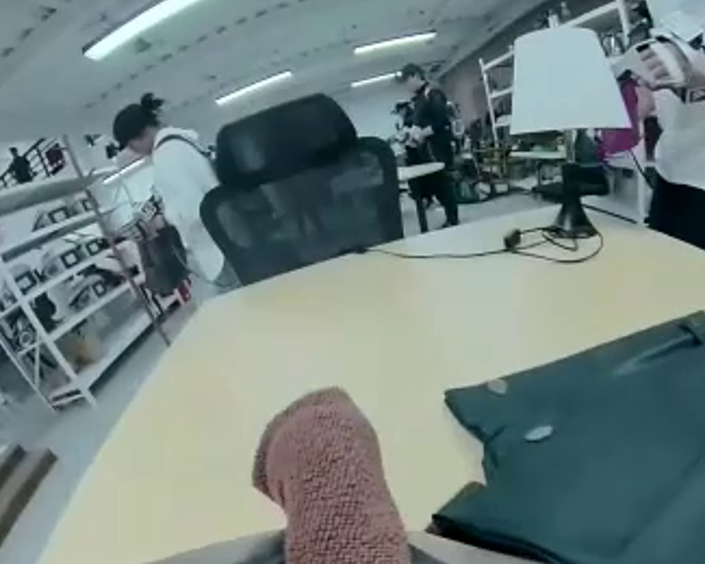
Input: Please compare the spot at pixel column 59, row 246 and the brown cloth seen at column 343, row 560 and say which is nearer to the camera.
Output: brown cloth seen at column 343, row 560
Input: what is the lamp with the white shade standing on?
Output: the light-coloured table
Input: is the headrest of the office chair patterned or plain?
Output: plain
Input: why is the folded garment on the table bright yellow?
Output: it isn't yellow, the garment is a dark teal colour.
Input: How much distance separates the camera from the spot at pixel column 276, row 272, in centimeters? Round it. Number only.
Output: 86
